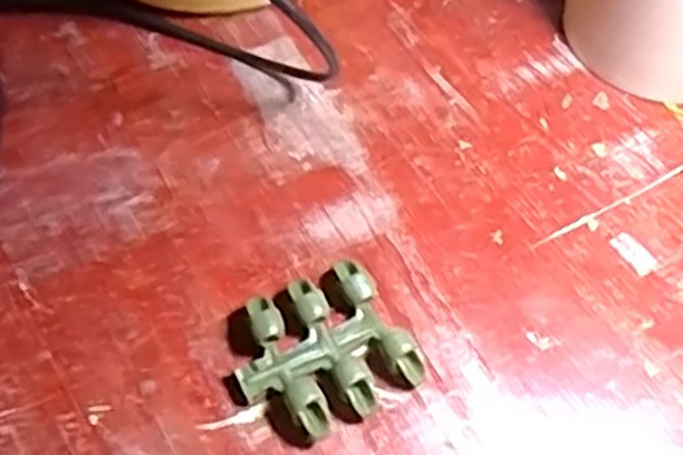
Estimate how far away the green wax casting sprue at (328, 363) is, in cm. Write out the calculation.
Edge pixels: (238, 404), (397, 326)
Real span ≈ 6.6 cm
Apparent span = √((397 − 238)² + (404 − 326)²) = 177 px
Focal length ≈ 850 px
Distance from the camera = focal length × real span ÷ apparent span = 850 × 6.6 ÷ 177 = 31.7 cm
